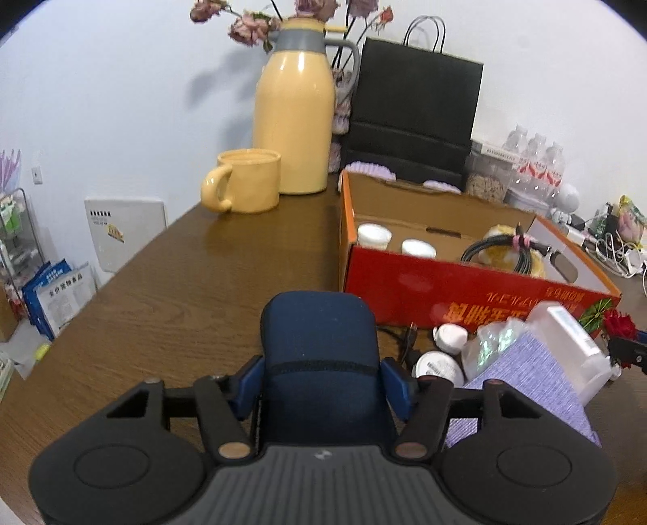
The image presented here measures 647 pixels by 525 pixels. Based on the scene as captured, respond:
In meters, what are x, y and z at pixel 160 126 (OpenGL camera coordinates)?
(-0.482, 0.486, -0.690)

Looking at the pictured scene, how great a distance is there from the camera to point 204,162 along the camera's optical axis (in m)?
0.748

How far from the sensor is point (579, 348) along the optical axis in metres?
0.151

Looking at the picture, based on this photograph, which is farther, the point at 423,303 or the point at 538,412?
the point at 423,303

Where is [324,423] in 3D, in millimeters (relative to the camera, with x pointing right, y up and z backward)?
(0, -51, -110)

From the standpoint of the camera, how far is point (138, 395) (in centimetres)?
7.9

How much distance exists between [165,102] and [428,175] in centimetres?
74.4

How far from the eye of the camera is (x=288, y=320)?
14.8cm

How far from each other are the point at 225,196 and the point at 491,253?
370 mm

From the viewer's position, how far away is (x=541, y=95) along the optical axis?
492 mm

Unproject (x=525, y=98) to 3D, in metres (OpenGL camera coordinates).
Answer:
(0.509, 0.489, -0.510)

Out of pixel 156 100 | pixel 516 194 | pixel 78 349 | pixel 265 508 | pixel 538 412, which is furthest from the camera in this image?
pixel 156 100

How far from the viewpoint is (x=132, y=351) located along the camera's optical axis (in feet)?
0.639

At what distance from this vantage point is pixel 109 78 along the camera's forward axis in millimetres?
585

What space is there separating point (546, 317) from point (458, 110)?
50.8 cm

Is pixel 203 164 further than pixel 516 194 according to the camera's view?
Yes

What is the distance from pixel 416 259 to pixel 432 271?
0.056 feet

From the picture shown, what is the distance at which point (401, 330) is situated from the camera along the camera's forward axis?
0.246 m

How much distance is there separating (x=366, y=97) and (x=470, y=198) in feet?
1.043

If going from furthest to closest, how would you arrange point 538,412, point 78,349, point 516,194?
point 516,194 > point 78,349 > point 538,412

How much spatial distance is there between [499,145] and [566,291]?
0.587 meters

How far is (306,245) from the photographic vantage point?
0.352 meters

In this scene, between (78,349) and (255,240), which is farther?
(255,240)
